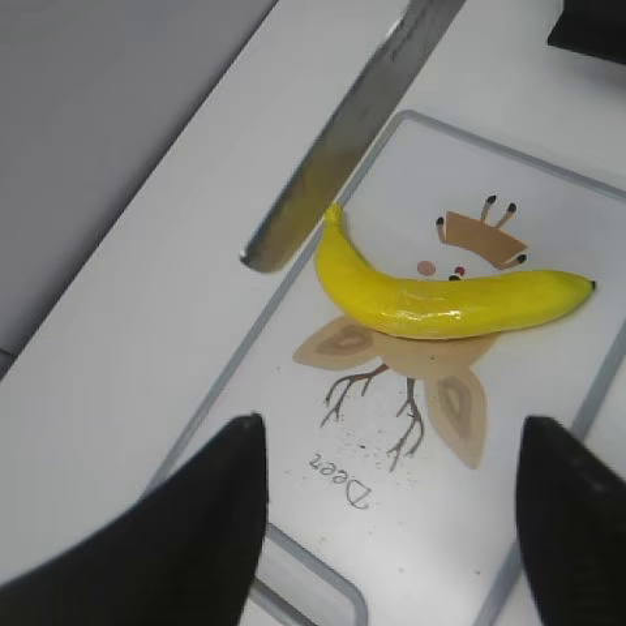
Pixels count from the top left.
- the banana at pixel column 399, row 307 offset from gripper (L/R) (cm; use signs: + is left): -0.9
- the banana along-axis offset from the jaw tips (cm): 26.9
